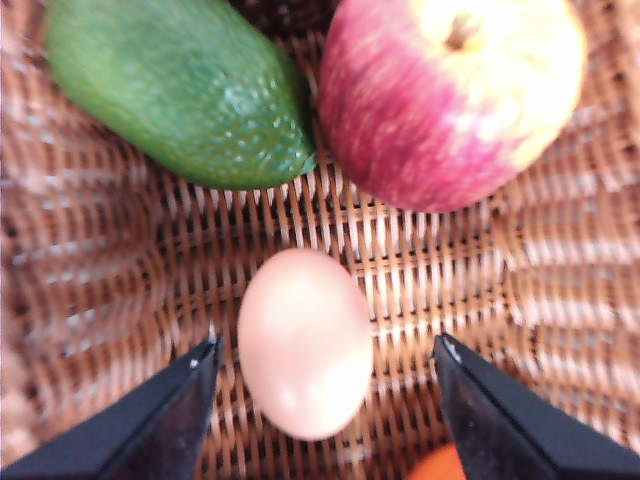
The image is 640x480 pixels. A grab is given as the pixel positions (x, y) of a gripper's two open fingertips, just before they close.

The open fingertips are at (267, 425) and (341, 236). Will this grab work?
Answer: Yes

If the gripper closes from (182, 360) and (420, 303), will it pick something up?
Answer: Yes

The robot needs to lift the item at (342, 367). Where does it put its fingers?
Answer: [[214, 331], [394, 327]]

